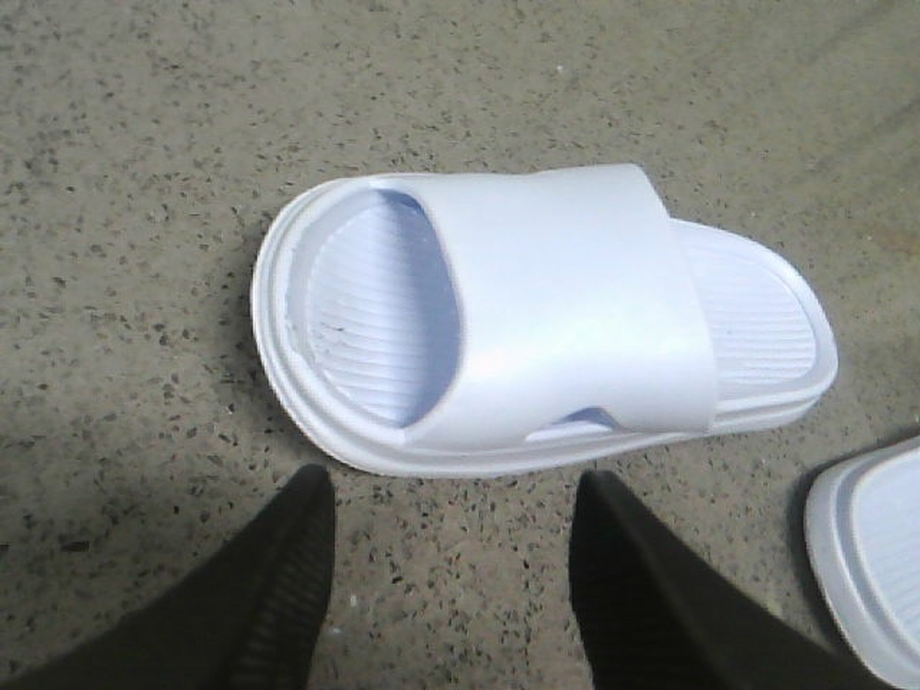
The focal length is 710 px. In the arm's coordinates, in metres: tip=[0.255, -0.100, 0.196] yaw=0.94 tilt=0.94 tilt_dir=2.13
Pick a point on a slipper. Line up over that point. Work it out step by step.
Slipper: pixel (457, 324)
Where the gripper would land: (299, 580)
Offset right in the picture ≈ 0.023 m
Offset up in the picture ≈ 0.062 m
Picture right, in the arm's axes = (cos(yaw), sin(yaw)) = (cos(0.94), sin(0.94)) = (0.590, 0.808)
Picture up, in the arm's axes = (-sin(yaw), cos(yaw)) = (-0.808, 0.590)
Move = offset right × picture right + offset up × picture up = 0.023 × (0.590, 0.808) + 0.062 × (-0.808, 0.590) = (-0.037, 0.055) m
Target = tip + move = (0.255, -0.100) + (-0.037, 0.055) = (0.218, -0.045) m
Length of the move = √((-0.037)² + 0.055²) = 0.066 m
Lined up to begin with (within 0.02 m)? 0.066 ≥ 0.02, so no
